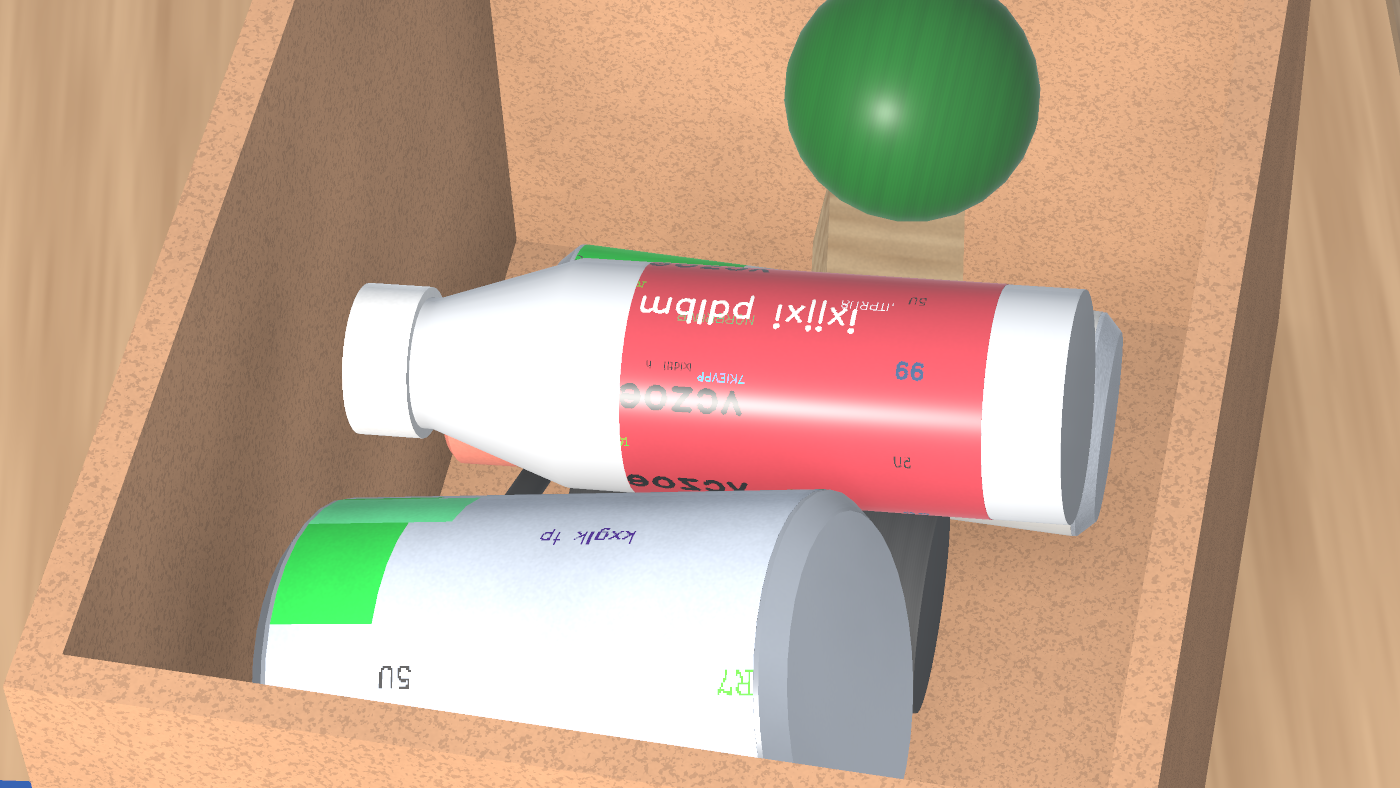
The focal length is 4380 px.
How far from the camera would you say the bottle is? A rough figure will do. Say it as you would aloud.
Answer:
thirty-three inches
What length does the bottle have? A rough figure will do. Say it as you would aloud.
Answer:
six inches
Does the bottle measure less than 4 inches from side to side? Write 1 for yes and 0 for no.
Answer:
1
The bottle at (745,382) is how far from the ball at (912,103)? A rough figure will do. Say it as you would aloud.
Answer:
five inches
